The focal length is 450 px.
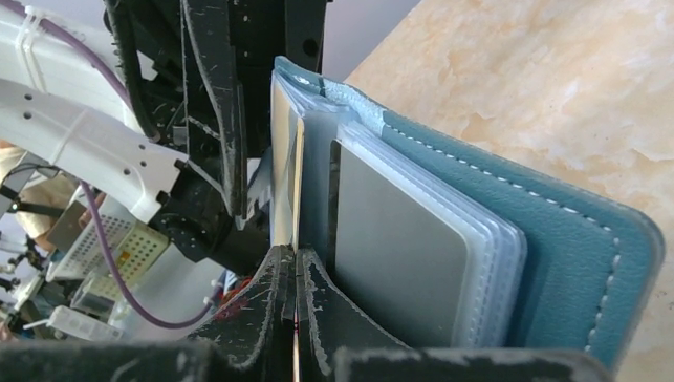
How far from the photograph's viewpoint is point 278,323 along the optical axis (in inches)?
3.43

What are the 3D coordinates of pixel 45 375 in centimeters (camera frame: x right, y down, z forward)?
(-2.1, 1.3, 3.1)

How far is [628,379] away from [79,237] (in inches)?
36.12

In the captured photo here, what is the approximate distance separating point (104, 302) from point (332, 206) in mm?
955

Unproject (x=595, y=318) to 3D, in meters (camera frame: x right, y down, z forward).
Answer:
(0.040, 0.020, 0.072)

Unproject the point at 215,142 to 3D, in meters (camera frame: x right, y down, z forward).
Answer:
(-0.063, -0.025, 0.232)

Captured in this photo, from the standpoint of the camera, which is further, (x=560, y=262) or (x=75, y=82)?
(x=75, y=82)

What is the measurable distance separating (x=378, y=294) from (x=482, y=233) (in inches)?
1.66

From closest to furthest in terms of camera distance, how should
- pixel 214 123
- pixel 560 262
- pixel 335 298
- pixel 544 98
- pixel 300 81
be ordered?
pixel 560 262 → pixel 335 298 → pixel 300 81 → pixel 214 123 → pixel 544 98

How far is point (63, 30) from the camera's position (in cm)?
33.7

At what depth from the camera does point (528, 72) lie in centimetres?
38.9

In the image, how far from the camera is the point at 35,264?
250.2 cm

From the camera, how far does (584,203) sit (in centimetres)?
7.3

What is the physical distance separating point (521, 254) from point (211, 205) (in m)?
0.442

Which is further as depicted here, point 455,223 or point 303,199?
point 303,199

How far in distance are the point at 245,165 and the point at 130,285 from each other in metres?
0.868

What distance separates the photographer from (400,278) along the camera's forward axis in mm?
103

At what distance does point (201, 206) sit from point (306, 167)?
36.4 centimetres

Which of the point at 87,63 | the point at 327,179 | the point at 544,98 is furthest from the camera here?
the point at 544,98

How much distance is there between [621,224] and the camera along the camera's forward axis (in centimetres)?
6.8

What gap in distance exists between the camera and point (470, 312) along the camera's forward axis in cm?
8.3

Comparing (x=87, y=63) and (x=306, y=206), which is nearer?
(x=306, y=206)

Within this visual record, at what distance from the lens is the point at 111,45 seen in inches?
13.71
